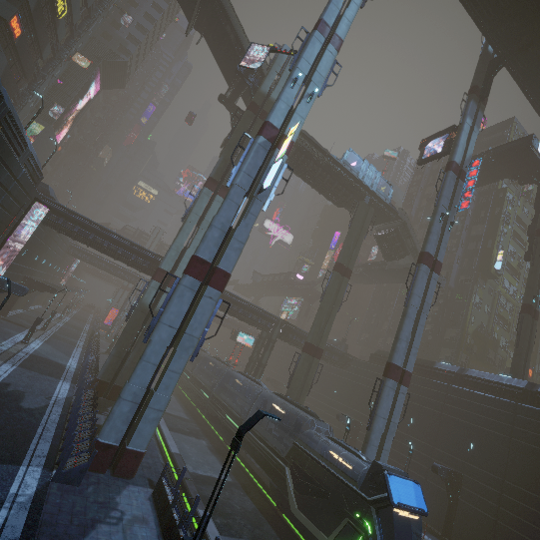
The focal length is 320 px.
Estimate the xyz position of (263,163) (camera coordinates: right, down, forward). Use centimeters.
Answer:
(-37, -628, 1869)

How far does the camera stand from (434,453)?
96.3 ft

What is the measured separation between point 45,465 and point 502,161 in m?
51.7

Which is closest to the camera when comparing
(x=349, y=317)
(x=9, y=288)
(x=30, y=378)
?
(x=9, y=288)

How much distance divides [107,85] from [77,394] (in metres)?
65.6

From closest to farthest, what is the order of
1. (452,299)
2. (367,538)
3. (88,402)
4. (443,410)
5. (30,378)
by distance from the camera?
1. (367,538)
2. (88,402)
3. (30,378)
4. (443,410)
5. (452,299)

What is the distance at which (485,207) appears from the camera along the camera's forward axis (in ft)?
167

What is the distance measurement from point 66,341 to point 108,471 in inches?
1148

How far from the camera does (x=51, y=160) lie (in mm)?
79719

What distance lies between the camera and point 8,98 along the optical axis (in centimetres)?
1736

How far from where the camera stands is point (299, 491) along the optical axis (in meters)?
17.6

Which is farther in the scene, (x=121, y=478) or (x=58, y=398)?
(x=58, y=398)

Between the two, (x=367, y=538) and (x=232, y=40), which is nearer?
(x=367, y=538)

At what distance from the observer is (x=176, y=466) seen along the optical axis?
18738mm

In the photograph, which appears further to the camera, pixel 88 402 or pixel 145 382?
pixel 88 402

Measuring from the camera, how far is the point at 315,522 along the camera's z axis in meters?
16.1

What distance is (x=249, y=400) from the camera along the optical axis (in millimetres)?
29585

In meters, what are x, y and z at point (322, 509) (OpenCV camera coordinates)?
(2.65, 11.82, 15.83)

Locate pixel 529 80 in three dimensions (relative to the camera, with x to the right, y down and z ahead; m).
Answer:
(25.64, -18.72, 30.41)

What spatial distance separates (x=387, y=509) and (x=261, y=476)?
33.2ft

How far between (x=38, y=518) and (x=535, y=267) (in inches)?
1661

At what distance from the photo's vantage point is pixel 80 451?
13532 mm

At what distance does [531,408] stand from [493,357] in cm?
2600
